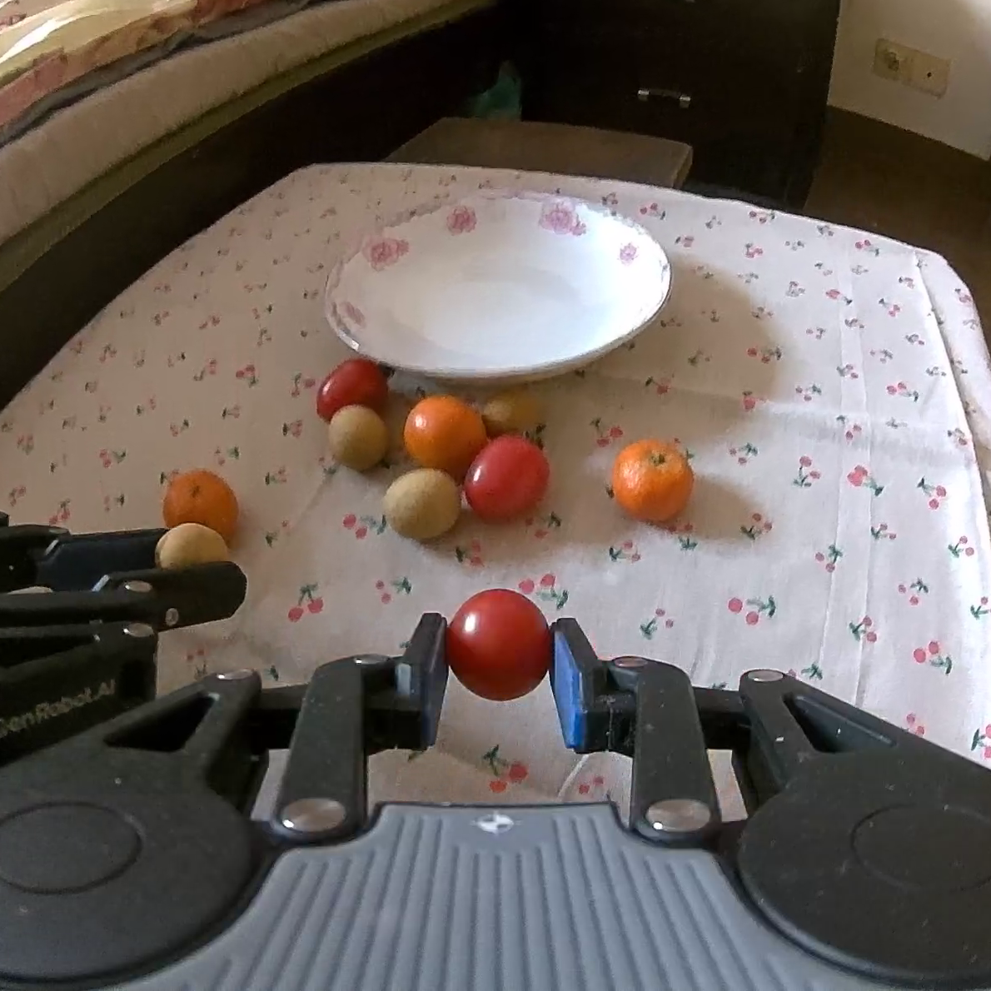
what depth is the cherry-print cloth at (852, 541) at
In mm, please. Roughly is fine. Number only. 231
Please work out how wide the small round tan fruit at (421, 504) is. In mm, please. Roughly is fine. Number only. 31
For this photo, is the small round red cherry tomato at (500, 643) or the small round tan fruit at (421, 504) closer to the camera? small round red cherry tomato
In the actual world, the cherry-print cloth at (852, 541) is how far from the small round tan fruit at (421, 504) (mm)? Roughly is fine. Number only. 180
